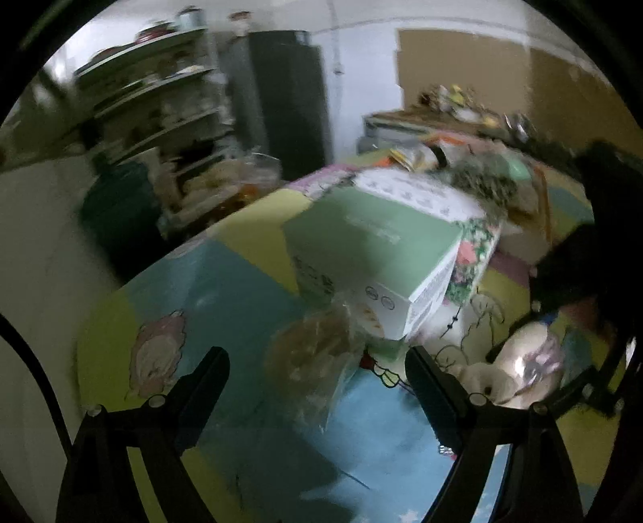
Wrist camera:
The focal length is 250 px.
[request] Of the two, the point at (291, 452) and the point at (150, 329), which one is farther back?
[reply] the point at (150, 329)
[request] Say the depth of the bear at (519, 370).
[reply] roughly 9.2 cm
[request] which one closer to camera, the shelves at (161, 105) or the point at (279, 455)?
[reply] the point at (279, 455)
[request] Does the point at (337, 434) sit beyond the 30 cm mark from the camera? Answer yes or no.
[reply] no
